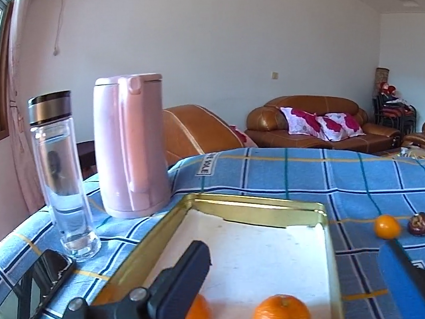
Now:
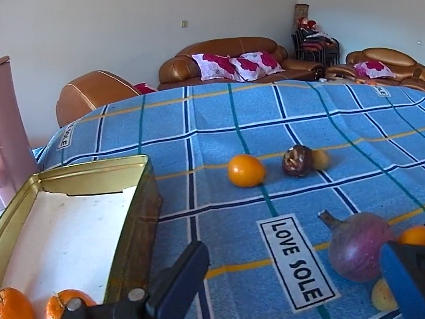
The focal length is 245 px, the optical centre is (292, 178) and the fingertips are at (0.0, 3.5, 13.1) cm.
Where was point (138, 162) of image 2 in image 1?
[311, 208]
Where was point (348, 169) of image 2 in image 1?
out of view
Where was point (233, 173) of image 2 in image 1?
[379, 227]
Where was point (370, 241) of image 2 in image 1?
out of view
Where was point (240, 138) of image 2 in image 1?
[371, 200]
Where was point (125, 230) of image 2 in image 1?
[332, 260]
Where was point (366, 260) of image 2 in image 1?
out of view
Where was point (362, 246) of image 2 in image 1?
out of view
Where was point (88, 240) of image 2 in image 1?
[262, 261]
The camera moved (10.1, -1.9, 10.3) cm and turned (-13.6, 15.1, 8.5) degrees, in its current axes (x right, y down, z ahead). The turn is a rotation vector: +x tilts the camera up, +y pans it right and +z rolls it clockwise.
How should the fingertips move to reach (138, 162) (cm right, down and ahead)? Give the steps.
In image 1: (311, 208)
Lens distortion: too large to triangulate
Estimated depth ≈ 21.7 cm
Right of the camera ≈ -16.1 cm
Down from the camera ≈ -1.6 cm
Offset = (right, down, depth) − fingertips = (-16.1, -1.6, 21.7) − (0.0, 3.5, 13.1) = (-16.1, -5.1, 8.6) cm
Between the fingers? no
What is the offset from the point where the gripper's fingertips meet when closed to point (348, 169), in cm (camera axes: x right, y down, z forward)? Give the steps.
In image 1: out of view, so can't triangulate
Estimated depth ≈ 30.5 cm
Right of the camera = (x − centre x) × depth / focal length = (348 − 292) × 30.5 / 245 = 7.0 cm
Down from the camera = (y − centre y) × depth / focal length = (169 − 178) × 30.5 / 245 = -1.1 cm
Offset = (right, down, depth) − fingertips = (7.0, -1.1, 30.5) − (0.0, 3.5, 13.1) = (7.0, -4.6, 17.4) cm
Between the fingers? no
